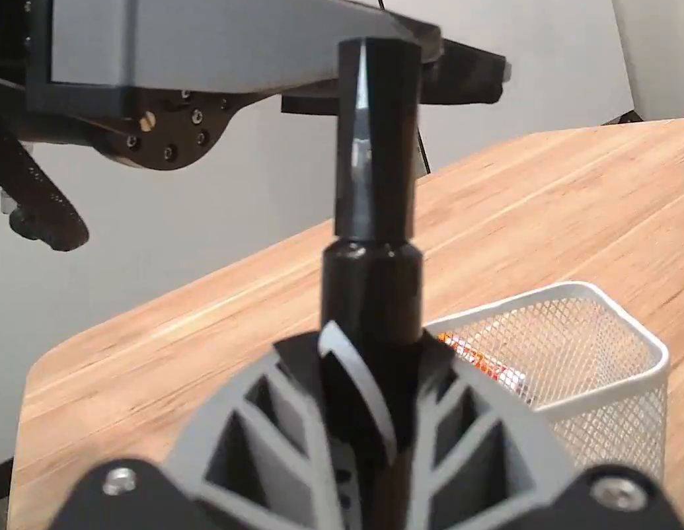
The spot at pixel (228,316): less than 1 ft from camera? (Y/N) N
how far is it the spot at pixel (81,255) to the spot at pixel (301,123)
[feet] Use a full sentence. As the crow flies, the spot at pixel (81,255) to the spot at pixel (301,123) is 2.9 ft.
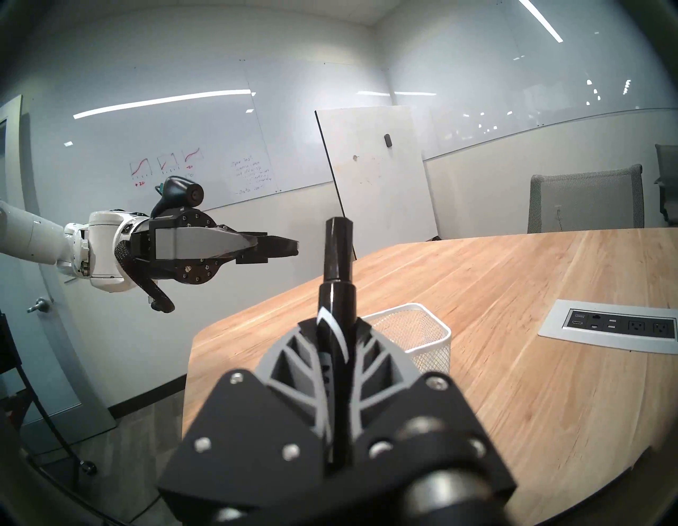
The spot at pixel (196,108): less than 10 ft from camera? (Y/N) Y
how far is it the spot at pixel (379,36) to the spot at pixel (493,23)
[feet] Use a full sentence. As the crow flies, the spot at pixel (379,36) to the spot at pixel (493,23) is 4.7 ft.
